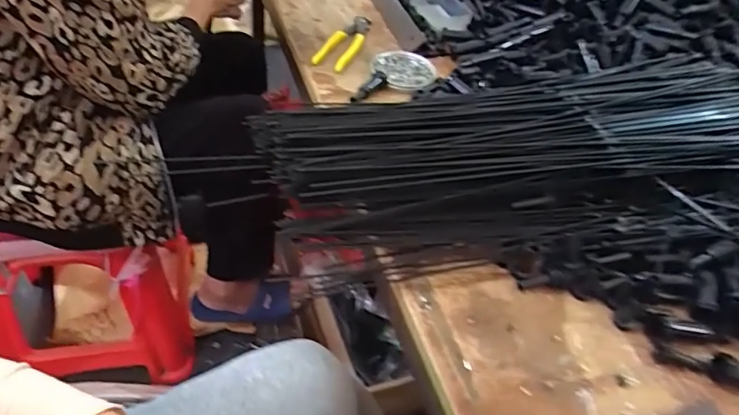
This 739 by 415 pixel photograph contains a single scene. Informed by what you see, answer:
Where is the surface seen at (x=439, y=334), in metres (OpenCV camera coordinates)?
(0.056, 0.105, 0.423)

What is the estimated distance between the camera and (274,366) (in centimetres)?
43.6

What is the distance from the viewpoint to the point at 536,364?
418mm

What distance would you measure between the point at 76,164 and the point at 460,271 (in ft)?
1.713

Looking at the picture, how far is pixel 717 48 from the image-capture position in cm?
71.9

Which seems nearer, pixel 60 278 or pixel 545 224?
pixel 545 224

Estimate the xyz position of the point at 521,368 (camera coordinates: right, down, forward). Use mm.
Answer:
(118, 127, 413)

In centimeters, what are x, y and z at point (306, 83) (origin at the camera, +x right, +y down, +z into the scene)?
(-8.9, -17.3, 67.1)

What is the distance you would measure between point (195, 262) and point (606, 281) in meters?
1.081

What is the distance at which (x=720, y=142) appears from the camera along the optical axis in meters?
0.527

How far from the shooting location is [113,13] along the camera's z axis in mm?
567

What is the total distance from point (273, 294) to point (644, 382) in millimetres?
772

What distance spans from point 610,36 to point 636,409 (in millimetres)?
527

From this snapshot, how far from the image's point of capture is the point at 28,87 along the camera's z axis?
602 mm

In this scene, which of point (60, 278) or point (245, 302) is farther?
point (60, 278)

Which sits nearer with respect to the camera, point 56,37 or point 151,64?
point 56,37

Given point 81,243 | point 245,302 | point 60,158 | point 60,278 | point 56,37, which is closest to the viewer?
point 56,37

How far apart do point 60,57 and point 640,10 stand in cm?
81.7

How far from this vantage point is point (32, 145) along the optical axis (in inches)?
24.34

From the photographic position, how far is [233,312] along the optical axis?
1001 mm

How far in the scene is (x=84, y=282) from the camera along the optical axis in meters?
1.211

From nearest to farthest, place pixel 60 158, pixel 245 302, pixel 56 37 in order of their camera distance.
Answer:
pixel 56 37 → pixel 60 158 → pixel 245 302

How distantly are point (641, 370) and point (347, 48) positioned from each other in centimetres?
52.5
